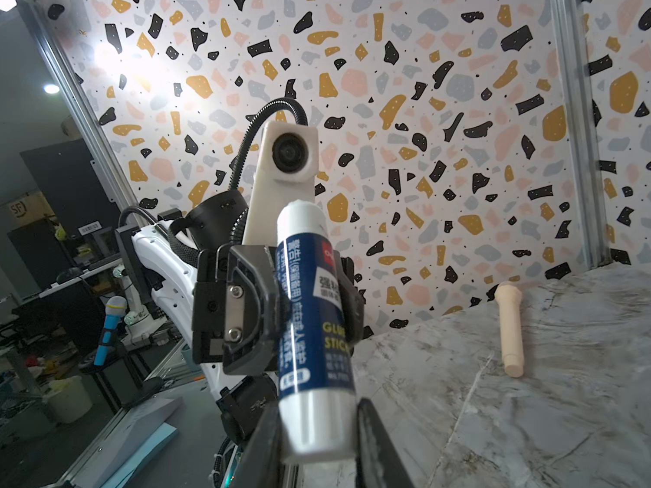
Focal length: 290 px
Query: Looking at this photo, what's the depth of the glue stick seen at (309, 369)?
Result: Estimated at 9 cm.
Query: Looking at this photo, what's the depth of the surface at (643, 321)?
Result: Estimated at 49 cm.
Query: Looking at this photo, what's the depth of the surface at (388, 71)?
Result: Estimated at 66 cm.
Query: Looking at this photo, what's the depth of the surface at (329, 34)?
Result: Estimated at 66 cm.
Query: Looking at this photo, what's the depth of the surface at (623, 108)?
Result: Estimated at 56 cm.
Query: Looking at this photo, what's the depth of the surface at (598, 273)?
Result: Estimated at 64 cm.
